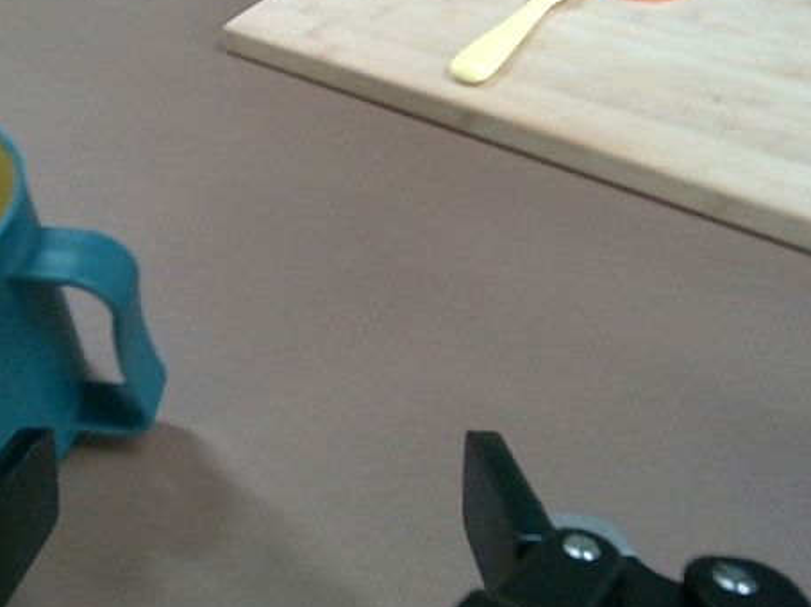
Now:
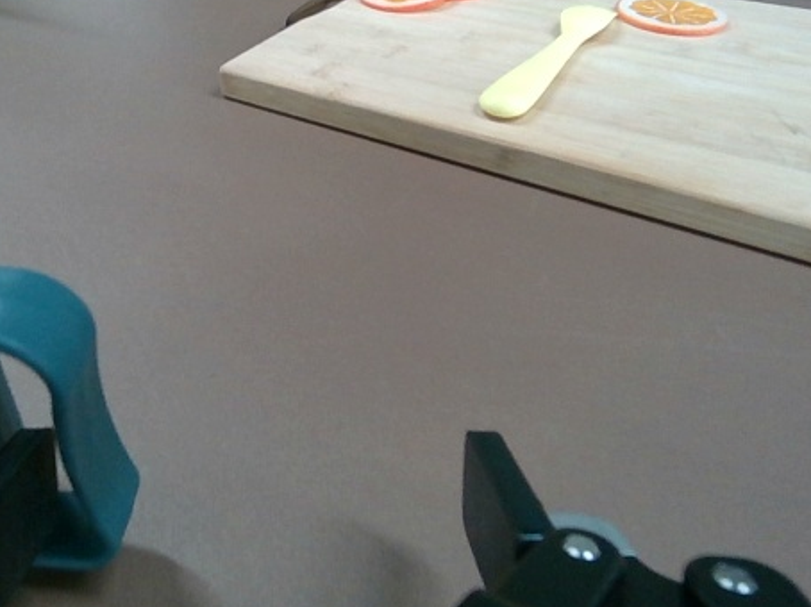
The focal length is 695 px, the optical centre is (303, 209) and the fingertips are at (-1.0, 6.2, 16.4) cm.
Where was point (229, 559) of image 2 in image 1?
[234, 433]
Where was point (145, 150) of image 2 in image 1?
[159, 103]
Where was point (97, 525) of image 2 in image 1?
[138, 405]
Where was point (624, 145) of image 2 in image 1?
[569, 110]
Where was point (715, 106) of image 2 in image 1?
[655, 74]
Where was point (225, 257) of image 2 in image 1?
[229, 202]
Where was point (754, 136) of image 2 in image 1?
[681, 104]
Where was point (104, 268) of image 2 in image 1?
[129, 209]
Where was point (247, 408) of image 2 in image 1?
[247, 325]
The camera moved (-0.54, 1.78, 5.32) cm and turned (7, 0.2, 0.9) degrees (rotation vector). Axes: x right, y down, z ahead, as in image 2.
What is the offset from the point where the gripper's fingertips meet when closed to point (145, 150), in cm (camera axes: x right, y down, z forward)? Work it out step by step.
Same point in image 1: (159, 103)
Lens distortion: small
Without the rotation = (159, 103) rotated by (-7, -0.2, -0.9) degrees = (157, 191)
Parallax in y = 191 - 150 = 41 px
Pixels from centre = 191 - 209 = -18 px
Depth = (focal length * move down - pixels from centre * move ahead) / parallax = (695 * 1.78 - (-18) * 5.32) / 41 = (1237.1 - (-95.76)) / 41 = 1332.86 / 41 = 32.5 cm
Right of the camera = (x - centre x) * depth / focal length = (145 - 303) * 32.5 / 695 = -7.4 cm
Down from the camera = (y - centre y) * depth / focal length = (150 - 209) * 32.5 / 695 = -2.8 cm
Offset = (right, down, depth) - fingertips = (-7.4, -2.8, 32.5) - (-1.0, 6.2, 16.4) = (-6.4, -9.0, 16.1) cm
Would the fingertips close on that exact spot? no
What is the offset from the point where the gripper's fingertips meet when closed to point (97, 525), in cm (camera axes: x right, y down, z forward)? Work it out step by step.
Same point in image 1: (138, 405)
Lens distortion: small
Without the rotation = (138, 405) rotated by (-7, -0.2, -0.9) degrees = (132, 503)
Parallax in x = 132 - 97 = 35 px
Pixels from centre = 132 - 303 = -171 px
Depth = (focal length * move right - pixels from centre * move ahead) / parallax = (695 * (-0.54) - (-171) * 5.32) / 35 = (-375.3 - (-909.72)) / 35 = 534.42 / 35 = 15.3 cm
Right of the camera = (x - centre x) * depth / focal length = (97 - 303) * 15.3 / 695 = -4.5 cm
Down from the camera = (y - centre y) * depth / focal length = (525 - 209) * 15.3 / 695 = 7.0 cm
Offset = (right, down, depth) - fingertips = (-4.5, 7.0, 15.3) - (-1.0, 6.2, 16.4) = (-3.5, 0.8, -1.1) cm
Would the fingertips close on that exact spot? maybe
